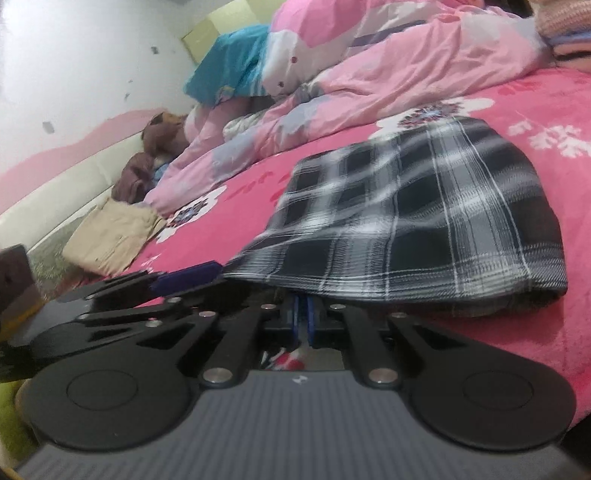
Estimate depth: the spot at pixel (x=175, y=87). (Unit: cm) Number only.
203.2

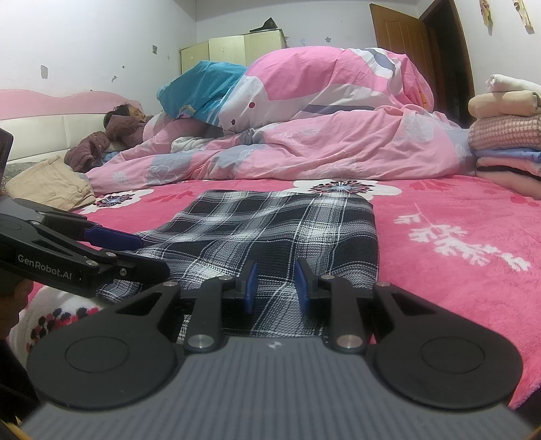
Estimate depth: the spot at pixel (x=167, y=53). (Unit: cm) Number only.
219.5

